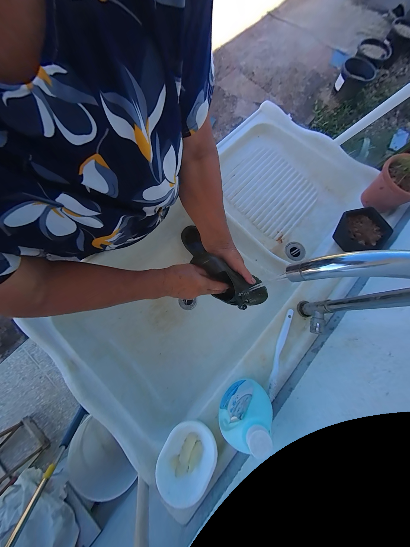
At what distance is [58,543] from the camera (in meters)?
0.58

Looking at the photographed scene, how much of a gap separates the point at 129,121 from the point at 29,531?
114.2cm

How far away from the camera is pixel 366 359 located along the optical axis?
0.908 feet

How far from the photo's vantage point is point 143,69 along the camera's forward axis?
151 millimetres

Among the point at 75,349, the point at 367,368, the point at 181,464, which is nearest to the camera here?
the point at 367,368

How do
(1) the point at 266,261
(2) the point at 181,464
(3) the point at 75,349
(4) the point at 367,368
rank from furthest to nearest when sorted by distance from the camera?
(1) the point at 266,261
(3) the point at 75,349
(2) the point at 181,464
(4) the point at 367,368

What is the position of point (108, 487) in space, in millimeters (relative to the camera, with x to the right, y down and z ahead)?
(-402, 895, 742)

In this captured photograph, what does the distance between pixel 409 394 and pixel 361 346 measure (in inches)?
4.19

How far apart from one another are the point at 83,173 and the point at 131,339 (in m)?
0.53

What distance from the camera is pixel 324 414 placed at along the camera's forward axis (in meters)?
0.27

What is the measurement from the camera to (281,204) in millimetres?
617

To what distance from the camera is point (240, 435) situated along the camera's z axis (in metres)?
0.27

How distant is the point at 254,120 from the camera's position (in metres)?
0.65

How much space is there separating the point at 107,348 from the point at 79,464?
24.13 inches

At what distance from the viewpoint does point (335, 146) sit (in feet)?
1.91

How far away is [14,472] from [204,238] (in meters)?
1.61

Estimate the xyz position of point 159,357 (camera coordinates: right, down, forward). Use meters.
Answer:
(-0.149, 0.275, 0.579)

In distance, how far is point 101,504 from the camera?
0.68 metres

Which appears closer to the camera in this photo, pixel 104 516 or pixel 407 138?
pixel 104 516

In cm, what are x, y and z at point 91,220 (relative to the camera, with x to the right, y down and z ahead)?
(-14.3, -6.6, 22.4)

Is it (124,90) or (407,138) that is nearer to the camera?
(124,90)

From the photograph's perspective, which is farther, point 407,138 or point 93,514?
point 407,138

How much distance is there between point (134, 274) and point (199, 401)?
16.67 inches
